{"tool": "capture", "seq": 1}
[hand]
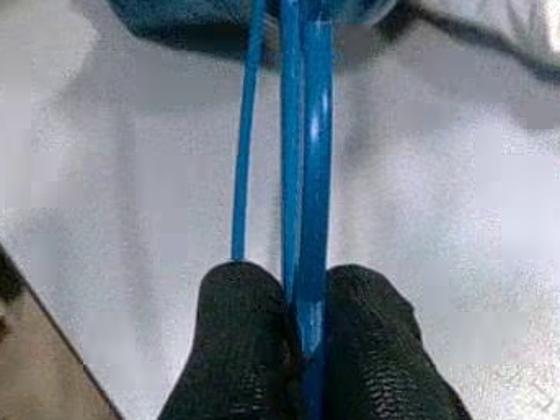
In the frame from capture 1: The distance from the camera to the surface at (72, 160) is 25.1 centimeters.
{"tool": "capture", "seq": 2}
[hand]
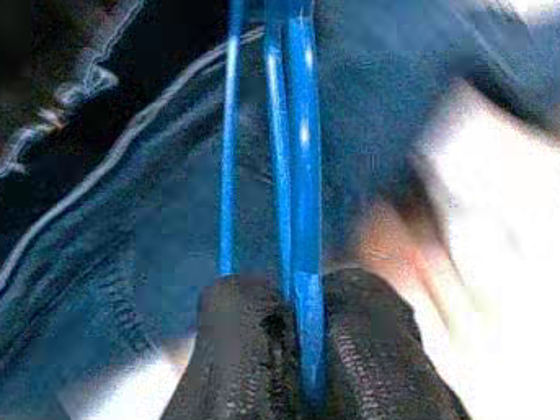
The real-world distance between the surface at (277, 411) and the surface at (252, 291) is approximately 2.2 centimeters.
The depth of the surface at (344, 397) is 6.8 centimeters.
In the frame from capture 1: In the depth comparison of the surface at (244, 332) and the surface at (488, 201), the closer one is the surface at (244, 332).
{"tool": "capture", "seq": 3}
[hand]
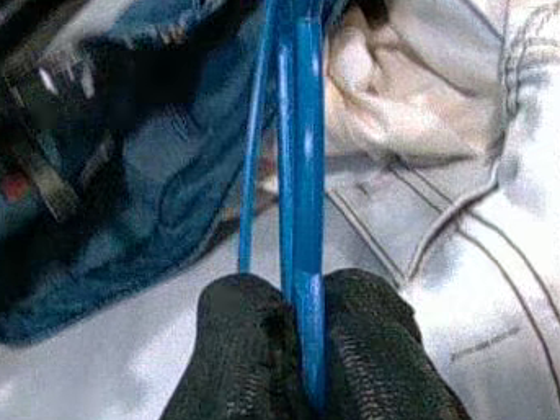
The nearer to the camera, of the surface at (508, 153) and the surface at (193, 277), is the surface at (508, 153).
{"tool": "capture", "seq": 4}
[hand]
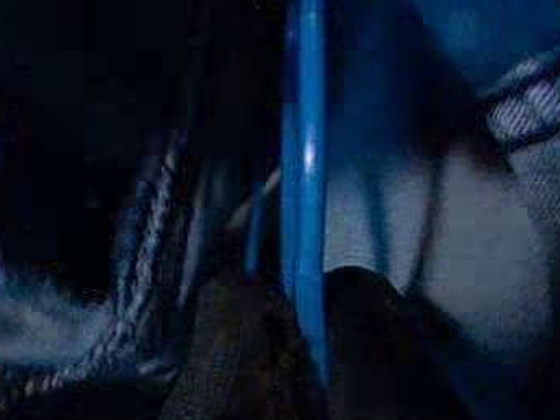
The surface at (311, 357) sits 7.6 centimeters from the camera.
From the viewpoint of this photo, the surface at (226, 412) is 6.5 centimeters away.
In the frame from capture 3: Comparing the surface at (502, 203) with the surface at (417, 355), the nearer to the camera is the surface at (417, 355).
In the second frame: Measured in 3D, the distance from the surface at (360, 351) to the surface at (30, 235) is 16.1 centimeters.
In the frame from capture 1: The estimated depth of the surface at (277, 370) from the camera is 7.0 centimeters.
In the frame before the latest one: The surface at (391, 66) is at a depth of 29.9 centimeters.
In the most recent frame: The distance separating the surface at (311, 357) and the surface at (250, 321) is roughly 0.8 centimeters.
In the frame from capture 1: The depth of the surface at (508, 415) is 15.5 centimeters.
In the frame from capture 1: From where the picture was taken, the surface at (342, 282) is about 8.5 centimeters away.
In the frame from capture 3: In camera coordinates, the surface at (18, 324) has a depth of 33.6 centimeters.
